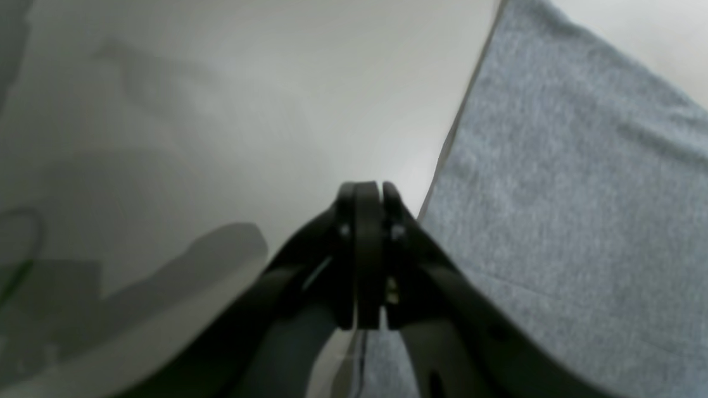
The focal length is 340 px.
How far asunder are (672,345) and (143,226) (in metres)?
0.345

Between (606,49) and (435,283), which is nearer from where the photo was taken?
(435,283)

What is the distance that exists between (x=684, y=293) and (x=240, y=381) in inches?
12.16

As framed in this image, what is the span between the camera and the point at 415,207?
21.0 centimetres

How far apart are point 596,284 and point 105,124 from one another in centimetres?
31.5

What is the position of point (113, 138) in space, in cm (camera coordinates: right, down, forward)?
(-13.1, -3.3, 19.2)

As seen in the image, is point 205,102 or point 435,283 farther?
point 205,102

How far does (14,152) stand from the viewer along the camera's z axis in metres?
0.184

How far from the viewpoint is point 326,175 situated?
205 millimetres

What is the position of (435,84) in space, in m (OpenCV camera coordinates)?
(0.053, -0.074, 0.223)

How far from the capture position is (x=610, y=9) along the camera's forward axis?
0.818ft

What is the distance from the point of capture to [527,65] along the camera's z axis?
0.767 feet

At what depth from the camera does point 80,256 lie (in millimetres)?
183

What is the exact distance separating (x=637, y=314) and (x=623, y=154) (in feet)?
0.364

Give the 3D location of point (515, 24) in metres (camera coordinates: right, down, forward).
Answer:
(0.112, -0.121, 0.236)

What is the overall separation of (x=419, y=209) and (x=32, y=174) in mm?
212

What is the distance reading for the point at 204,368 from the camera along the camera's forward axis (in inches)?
2.14

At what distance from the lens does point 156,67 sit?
7.87 inches

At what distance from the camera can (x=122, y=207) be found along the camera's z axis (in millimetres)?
188

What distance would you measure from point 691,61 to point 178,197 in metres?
0.378
